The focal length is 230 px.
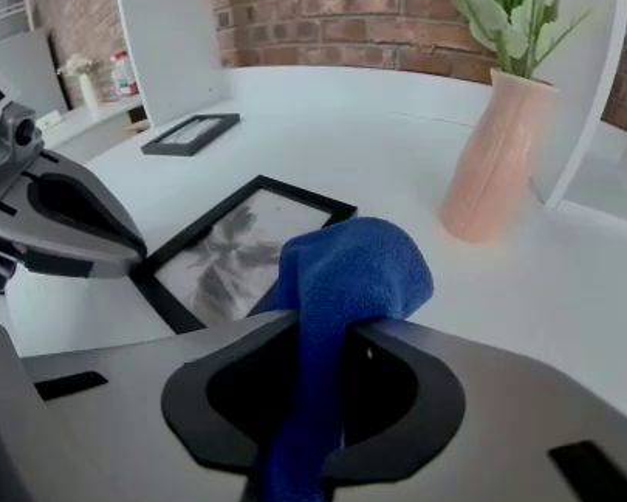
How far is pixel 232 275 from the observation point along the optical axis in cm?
15.8

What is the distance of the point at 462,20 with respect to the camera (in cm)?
25.2

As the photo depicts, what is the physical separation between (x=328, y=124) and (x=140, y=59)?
16.11 inches

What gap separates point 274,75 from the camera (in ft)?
1.410

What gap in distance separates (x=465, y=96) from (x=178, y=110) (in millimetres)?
608

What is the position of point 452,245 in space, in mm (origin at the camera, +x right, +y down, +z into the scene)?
(112, -1, 174)

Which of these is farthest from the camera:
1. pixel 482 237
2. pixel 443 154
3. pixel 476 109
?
pixel 476 109

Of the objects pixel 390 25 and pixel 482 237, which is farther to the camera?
pixel 390 25

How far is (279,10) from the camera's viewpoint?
361 millimetres

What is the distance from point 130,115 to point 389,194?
42.70 inches

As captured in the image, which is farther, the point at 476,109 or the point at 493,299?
the point at 476,109

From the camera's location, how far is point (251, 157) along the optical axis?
0.284 meters

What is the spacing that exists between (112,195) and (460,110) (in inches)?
19.94

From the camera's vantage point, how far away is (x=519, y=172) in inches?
4.61

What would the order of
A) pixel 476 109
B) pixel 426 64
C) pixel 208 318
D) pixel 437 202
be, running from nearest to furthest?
1. pixel 208 318
2. pixel 437 202
3. pixel 476 109
4. pixel 426 64

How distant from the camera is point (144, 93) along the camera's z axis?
1.142 feet

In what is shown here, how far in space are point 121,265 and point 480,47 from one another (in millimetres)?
611

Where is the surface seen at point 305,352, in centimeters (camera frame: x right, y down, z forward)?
(-0.3, 4.3, 9.8)

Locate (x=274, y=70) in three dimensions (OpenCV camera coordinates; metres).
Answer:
(-0.092, -0.401, 0.422)

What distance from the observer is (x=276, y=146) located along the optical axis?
0.303m

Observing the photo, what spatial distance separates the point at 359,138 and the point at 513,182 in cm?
23.2

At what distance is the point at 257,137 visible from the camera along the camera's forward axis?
1.078 ft

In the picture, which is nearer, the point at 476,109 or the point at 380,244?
the point at 380,244
